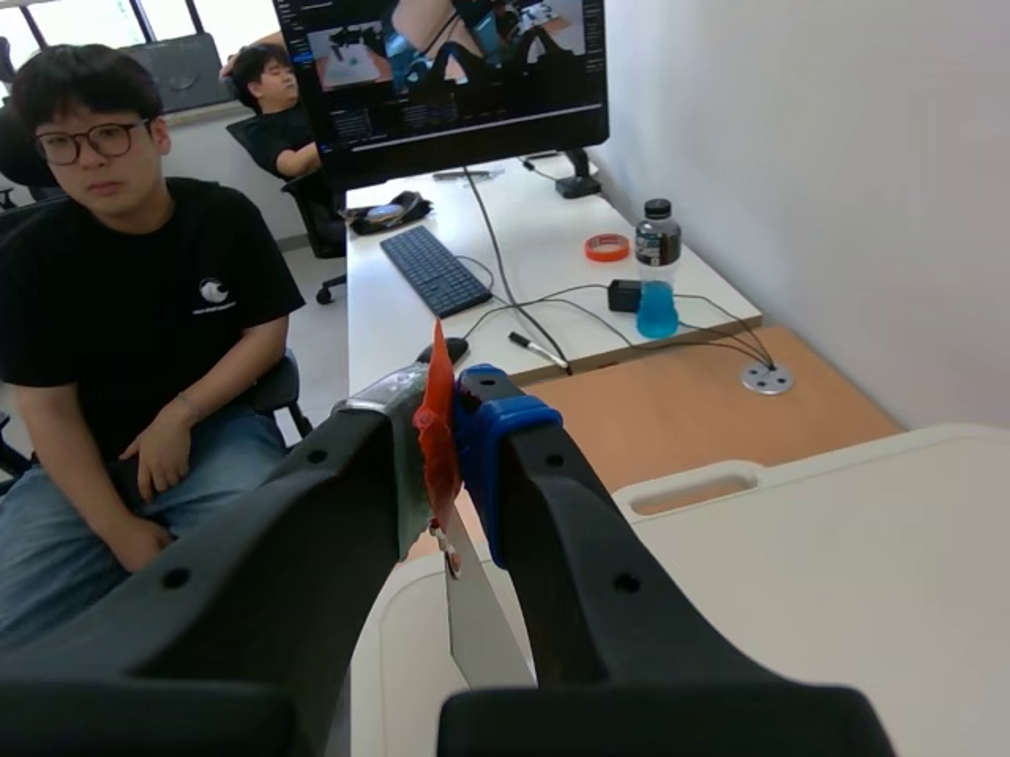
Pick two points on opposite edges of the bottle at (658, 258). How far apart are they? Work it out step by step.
Real size ≈ 22.7 cm
Edges: (658, 199), (658, 338)
Size in the image = 338 − 199 = 139 px
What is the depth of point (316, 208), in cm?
247.9
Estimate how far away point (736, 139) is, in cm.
103.8
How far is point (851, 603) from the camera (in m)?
0.40
